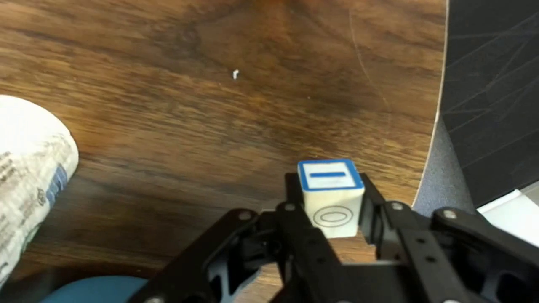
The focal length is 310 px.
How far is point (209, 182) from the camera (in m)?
0.195
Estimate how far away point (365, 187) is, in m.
0.149
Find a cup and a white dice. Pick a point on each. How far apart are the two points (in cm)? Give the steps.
Cup: at (32, 181), depth ≈ 13.5 cm
White dice: at (332, 214), depth ≈ 14.7 cm
Difference across the image ≈ 13.5 cm
Depth difference = 14.7 - 13.5 = 1.2 cm
Straight-line distance = √(difference across the image² + depth difference²) = √(13.5² + 1.2²) = 13.6 cm
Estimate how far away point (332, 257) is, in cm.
9.1
